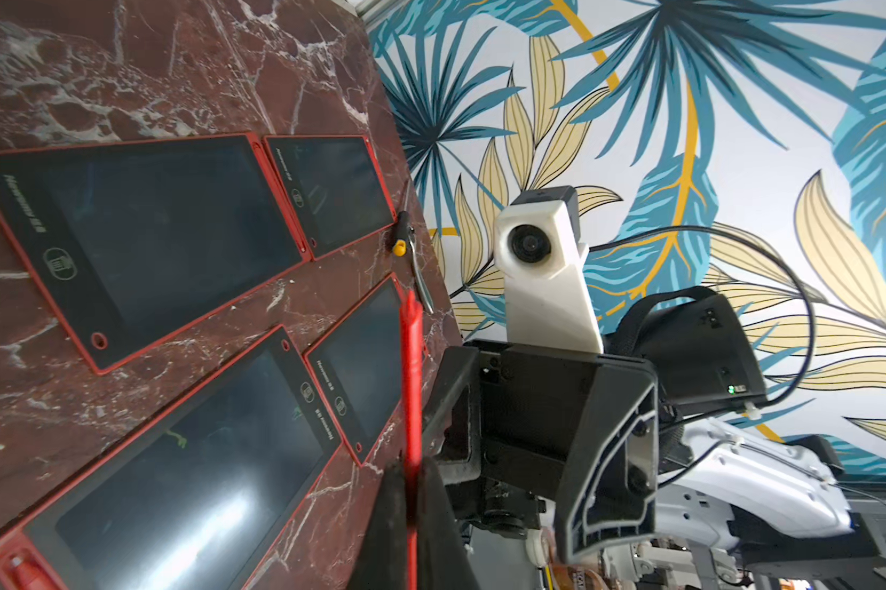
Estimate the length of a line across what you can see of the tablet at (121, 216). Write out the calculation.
Real span ≈ 22.3 cm
Edges: (28, 269), (257, 141)
Span in pixels = sqrt((257 - 28)^2 + (269 - 141)^2) = 262 px
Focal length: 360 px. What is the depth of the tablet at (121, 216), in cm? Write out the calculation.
Depth = focal length * real span / span in pixels = 360 * 22.3 / 262 = 30.6 cm
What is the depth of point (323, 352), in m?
0.405
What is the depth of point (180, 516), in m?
0.255
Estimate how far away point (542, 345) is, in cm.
20.2
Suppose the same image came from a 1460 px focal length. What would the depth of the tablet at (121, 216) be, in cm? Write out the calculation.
Depth = focal length * real span / span in pixels = 1460 * 22.3 / 262 = 124.3 cm
